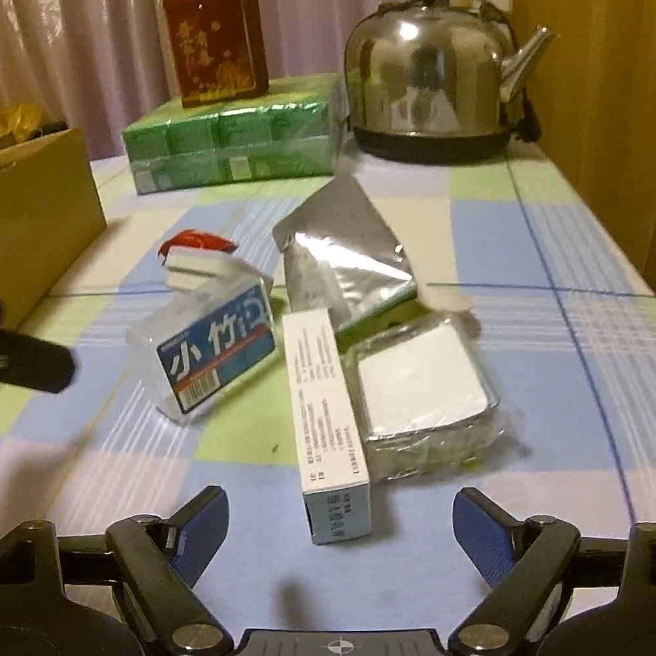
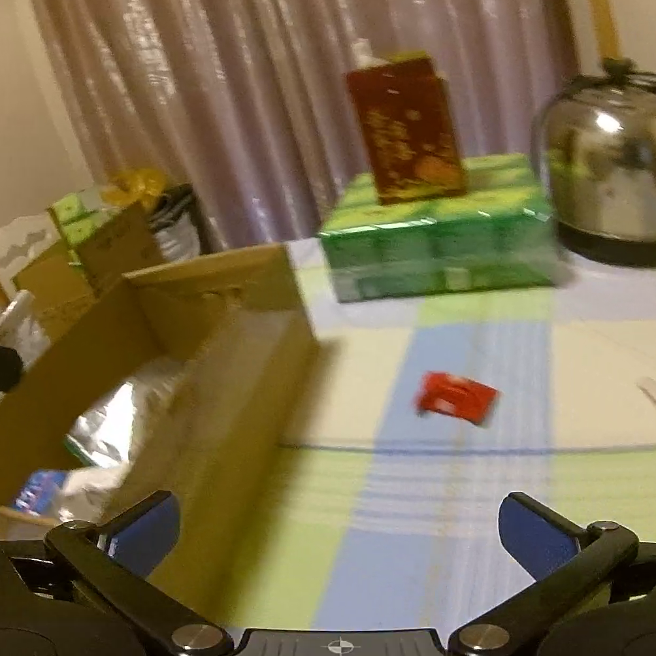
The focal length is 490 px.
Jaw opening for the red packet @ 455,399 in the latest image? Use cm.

3.6 centimetres

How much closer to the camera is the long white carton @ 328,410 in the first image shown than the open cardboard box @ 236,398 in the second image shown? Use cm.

14.5 centimetres

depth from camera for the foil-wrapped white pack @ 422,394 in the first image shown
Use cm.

22.8 centimetres

